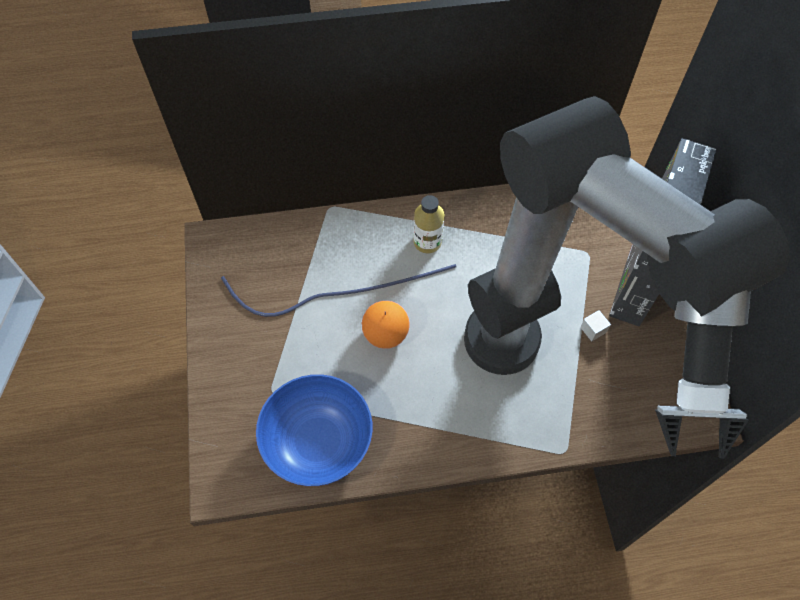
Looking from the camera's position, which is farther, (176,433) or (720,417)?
(176,433)

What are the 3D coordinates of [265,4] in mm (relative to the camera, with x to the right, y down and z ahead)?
(-354, -779, 2043)

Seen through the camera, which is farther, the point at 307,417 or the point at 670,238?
the point at 307,417

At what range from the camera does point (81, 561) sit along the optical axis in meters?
2.075

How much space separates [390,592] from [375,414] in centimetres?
93.4

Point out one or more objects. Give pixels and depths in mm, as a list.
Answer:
- bottle [428, 225]: 1377 mm

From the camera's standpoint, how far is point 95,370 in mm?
2339

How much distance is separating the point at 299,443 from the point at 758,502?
1.489 meters

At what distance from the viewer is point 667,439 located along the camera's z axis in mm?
896

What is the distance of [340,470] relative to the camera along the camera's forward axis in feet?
4.056

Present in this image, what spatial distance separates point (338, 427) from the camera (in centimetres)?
128.9

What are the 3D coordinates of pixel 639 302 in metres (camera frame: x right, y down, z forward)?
(0.408, 0.004, 1.319)

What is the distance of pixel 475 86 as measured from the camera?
4.980 ft

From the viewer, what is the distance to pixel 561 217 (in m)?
0.943

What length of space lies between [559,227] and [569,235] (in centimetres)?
52.7

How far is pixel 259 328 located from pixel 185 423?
100.3cm

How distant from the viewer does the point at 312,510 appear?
7.021 feet

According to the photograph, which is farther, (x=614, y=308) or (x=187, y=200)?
(x=187, y=200)
